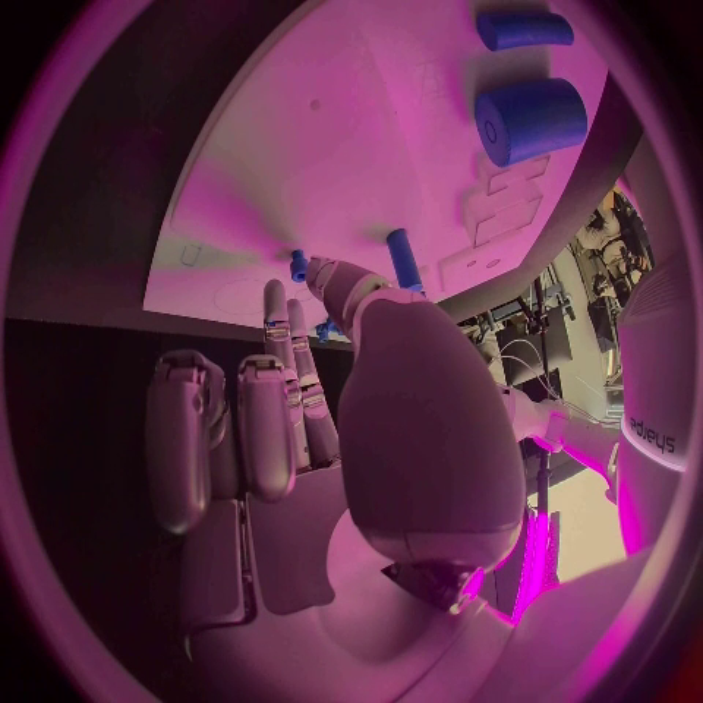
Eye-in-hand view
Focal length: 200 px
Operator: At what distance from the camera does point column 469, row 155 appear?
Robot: 88 millimeters
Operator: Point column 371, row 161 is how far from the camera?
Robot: 89 millimeters
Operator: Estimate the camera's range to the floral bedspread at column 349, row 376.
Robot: no floral bedspread in this image
